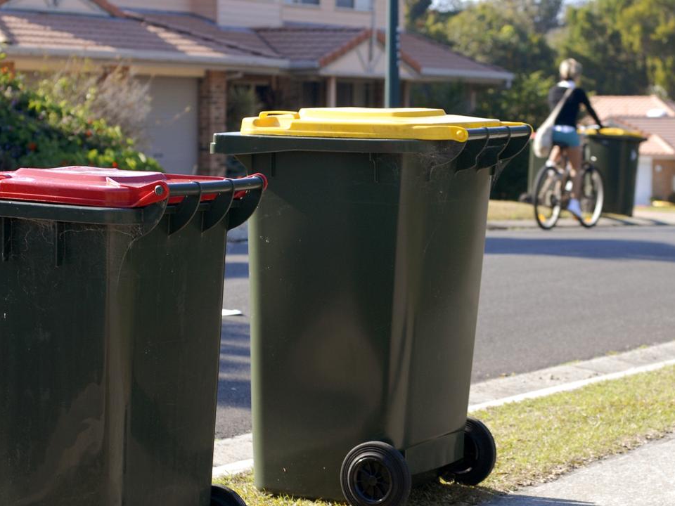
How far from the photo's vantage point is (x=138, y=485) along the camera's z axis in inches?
140

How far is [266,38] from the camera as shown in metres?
26.3

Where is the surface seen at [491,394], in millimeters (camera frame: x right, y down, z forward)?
(873, 802, 6627)

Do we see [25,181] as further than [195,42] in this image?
No

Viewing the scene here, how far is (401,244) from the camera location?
4.17 metres

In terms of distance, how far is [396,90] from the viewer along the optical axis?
16.2 meters

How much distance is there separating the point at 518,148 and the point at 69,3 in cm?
1941

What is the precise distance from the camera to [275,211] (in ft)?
14.1

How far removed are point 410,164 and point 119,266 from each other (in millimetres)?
1240

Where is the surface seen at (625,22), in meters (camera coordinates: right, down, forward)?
(16.05, -12.84, 65.17)

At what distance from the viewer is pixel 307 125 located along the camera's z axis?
4.29 meters

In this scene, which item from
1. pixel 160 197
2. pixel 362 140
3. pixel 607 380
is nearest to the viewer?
pixel 160 197

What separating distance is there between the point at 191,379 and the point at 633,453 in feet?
7.75

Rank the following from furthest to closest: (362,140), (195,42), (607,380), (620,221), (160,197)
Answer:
(195,42)
(620,221)
(607,380)
(362,140)
(160,197)

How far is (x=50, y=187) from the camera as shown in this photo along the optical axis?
3.40 m

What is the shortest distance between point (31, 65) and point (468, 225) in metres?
16.9

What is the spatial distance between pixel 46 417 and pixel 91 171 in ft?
2.52

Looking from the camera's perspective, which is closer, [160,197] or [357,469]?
[160,197]

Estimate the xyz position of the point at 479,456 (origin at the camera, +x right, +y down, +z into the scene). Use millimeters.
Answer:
(558, 802, 4616)

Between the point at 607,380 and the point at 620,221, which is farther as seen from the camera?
the point at 620,221

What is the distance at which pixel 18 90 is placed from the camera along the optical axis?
16.8 meters

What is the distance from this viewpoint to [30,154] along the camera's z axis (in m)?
15.0

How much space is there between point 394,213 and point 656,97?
57596 millimetres
